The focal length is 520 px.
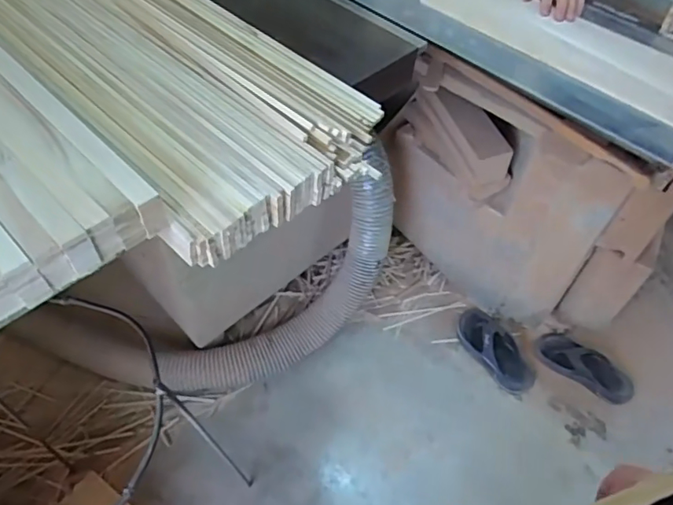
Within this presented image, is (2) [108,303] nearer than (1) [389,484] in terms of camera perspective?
No

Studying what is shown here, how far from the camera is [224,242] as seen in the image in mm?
661

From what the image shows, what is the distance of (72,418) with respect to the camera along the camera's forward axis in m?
1.443

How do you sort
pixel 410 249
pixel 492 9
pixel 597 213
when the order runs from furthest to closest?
pixel 410 249
pixel 597 213
pixel 492 9

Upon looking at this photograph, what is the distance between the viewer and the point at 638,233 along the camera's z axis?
125.6 cm

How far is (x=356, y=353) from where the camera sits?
5.217 feet

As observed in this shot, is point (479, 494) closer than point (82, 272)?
No

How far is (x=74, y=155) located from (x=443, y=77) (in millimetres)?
927

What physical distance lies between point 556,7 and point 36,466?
65.77 inches

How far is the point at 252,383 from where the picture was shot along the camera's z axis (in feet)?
4.934

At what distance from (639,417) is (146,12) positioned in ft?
5.307

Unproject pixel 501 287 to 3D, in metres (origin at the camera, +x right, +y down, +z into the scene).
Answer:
(0.498, 0.105, 1.571)

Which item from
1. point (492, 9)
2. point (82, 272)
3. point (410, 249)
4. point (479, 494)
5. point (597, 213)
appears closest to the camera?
point (82, 272)

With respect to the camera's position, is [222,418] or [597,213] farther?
[222,418]

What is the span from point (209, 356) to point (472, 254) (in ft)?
2.675

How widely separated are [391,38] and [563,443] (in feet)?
3.872

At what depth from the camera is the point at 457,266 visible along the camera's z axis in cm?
164.6

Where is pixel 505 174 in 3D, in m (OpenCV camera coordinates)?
(0.424, -0.197, 1.312)

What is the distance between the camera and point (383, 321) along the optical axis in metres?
1.664

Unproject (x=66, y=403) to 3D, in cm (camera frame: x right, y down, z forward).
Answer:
(-77.1, 43.2, 149.1)

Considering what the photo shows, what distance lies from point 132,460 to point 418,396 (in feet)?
2.638

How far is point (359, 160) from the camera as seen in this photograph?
0.794 metres

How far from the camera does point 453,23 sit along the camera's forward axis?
1.084m
